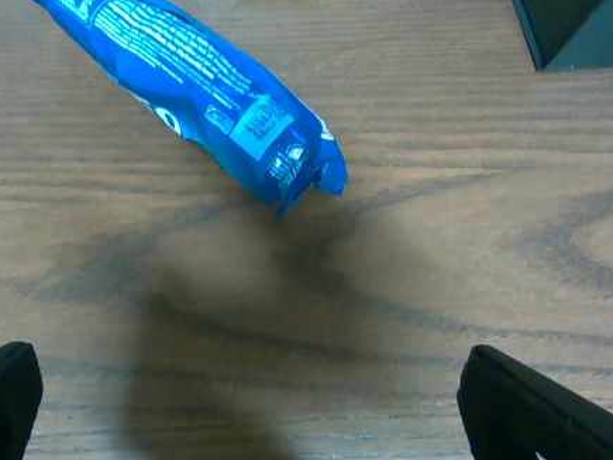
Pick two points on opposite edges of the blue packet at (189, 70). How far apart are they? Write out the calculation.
Physical size ≈ 4.5 cm
Edges: (155, 112), (218, 36)
Size in the image = sqrt((218 - 155)^2 + (112 - 36)^2) = 99 px
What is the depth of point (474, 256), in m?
0.20
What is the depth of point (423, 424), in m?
0.18
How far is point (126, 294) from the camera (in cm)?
20.0
